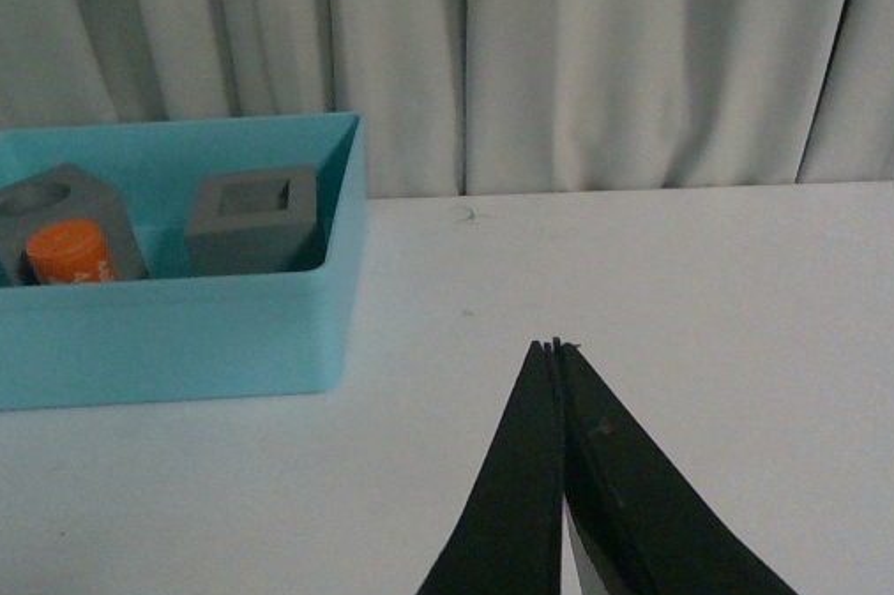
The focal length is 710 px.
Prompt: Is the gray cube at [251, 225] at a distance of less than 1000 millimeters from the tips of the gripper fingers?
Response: Yes

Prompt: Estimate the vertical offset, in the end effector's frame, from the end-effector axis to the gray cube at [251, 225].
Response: Down: 189 millimeters

